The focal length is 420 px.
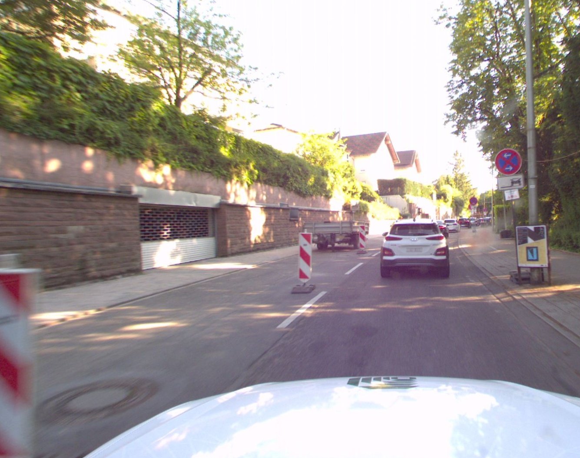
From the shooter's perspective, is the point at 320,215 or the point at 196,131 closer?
the point at 196,131

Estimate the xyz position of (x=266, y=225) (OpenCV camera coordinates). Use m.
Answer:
(-1.02, -0.20, 23.04)

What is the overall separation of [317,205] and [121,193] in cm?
2057

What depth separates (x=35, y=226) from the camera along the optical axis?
1059 cm

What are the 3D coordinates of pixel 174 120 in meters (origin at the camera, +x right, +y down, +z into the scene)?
(-4.18, -4.09, 17.24)

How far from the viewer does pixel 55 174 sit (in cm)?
1189

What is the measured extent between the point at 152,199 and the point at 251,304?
804cm

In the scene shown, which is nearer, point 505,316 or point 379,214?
point 505,316

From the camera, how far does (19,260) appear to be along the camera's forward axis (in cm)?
1021

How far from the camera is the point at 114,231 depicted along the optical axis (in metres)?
12.9

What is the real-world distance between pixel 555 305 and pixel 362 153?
59173 mm

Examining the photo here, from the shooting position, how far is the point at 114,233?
42.2ft

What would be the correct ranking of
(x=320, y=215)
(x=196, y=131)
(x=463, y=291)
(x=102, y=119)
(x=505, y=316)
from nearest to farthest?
(x=505, y=316), (x=463, y=291), (x=102, y=119), (x=196, y=131), (x=320, y=215)

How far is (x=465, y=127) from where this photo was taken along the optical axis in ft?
90.5

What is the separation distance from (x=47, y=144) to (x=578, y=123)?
14.0 meters

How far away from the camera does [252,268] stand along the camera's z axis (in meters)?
14.4

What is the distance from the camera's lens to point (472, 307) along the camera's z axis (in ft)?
22.1

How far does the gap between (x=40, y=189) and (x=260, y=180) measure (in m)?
13.9

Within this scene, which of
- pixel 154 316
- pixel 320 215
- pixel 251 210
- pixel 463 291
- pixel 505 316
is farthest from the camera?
pixel 320 215

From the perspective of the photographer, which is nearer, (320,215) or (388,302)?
(388,302)

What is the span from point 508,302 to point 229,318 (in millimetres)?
4748

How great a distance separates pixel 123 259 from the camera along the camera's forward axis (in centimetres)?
1314

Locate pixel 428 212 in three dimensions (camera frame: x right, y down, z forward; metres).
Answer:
(23.13, -2.58, 66.81)
